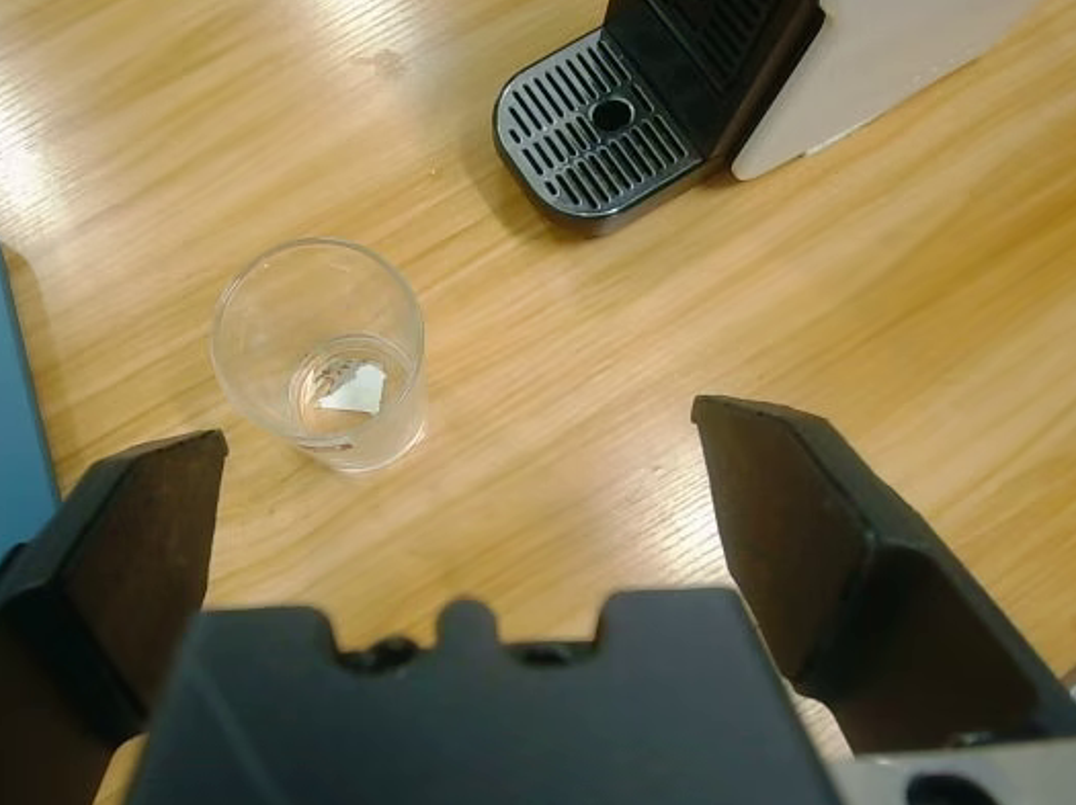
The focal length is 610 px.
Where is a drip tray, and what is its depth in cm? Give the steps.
Location: (593, 144)
Endpoints: (533, 65), (636, 203)
Size in the image = sqrt((636 - 533)**2 + (203 - 65)**2) = 172 px
Actual size ~ 8.2 cm
Depth = focal length * actual size / size in the image = 610 * 8.2 / 172 = 29.1 cm
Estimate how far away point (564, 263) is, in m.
0.30
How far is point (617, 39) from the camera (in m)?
0.28
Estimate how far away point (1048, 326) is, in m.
0.29
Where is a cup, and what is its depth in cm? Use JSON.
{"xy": [318, 339], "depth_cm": 28.8}
